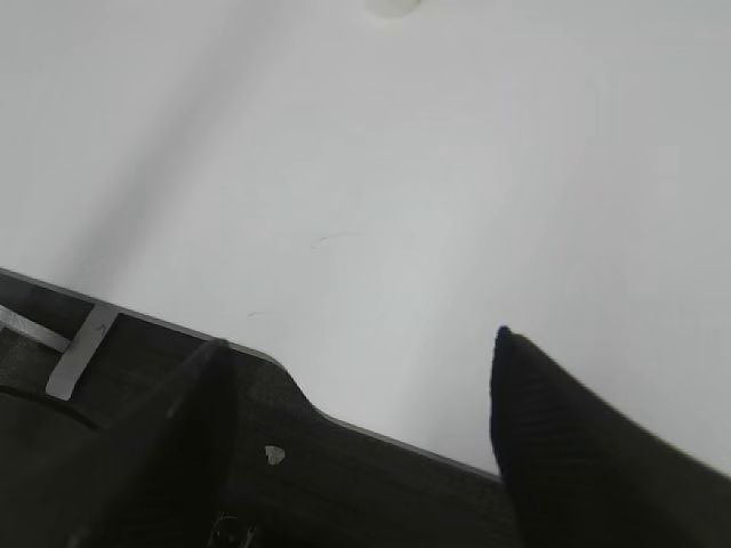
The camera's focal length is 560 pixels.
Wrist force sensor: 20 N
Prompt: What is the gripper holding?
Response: The gripper doesn't appear to be holding anything.

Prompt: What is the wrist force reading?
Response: The wrist force sensor reads 20 N.

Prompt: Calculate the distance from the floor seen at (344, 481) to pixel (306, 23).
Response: 0.771 m

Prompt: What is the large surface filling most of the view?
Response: It looks like a smooth tabletop.

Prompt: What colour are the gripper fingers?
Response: The gripper fingers are black.

